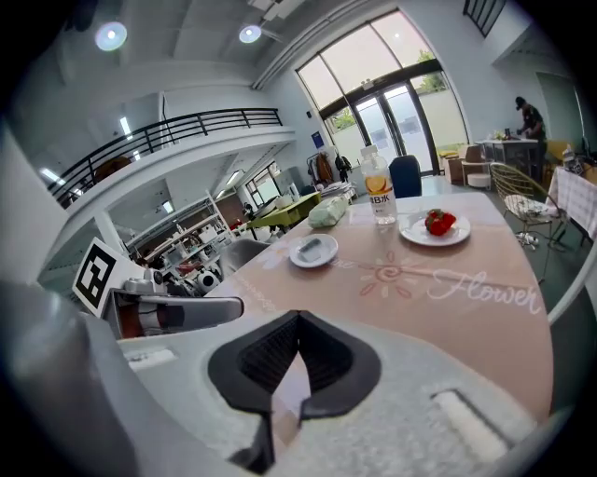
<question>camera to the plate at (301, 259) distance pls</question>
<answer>35 cm</answer>
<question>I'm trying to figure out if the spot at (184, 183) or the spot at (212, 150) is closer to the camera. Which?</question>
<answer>The spot at (212, 150)</answer>
